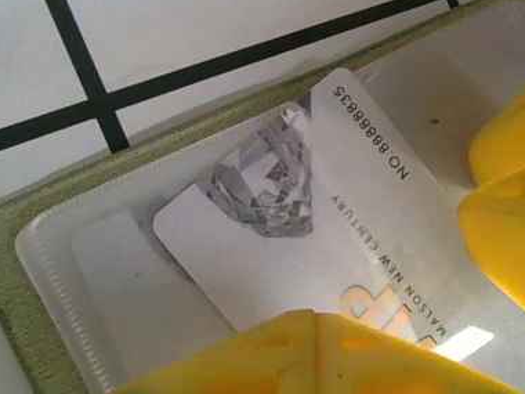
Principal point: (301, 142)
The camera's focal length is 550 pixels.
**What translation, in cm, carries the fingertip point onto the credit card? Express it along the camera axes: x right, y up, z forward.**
-0.1, 2.0, 2.0

